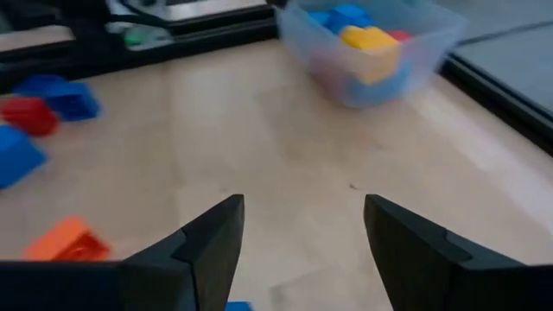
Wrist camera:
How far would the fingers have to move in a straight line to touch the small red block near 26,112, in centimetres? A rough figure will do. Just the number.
29

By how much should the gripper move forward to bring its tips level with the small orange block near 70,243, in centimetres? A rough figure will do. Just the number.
4

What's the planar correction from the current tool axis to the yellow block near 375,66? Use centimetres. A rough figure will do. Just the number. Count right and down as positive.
7, -4

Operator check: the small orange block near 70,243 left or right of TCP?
left

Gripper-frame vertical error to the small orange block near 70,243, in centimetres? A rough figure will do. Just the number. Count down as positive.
5

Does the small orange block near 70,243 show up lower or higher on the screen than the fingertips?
lower

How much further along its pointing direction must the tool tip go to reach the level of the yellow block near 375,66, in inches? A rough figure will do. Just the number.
6

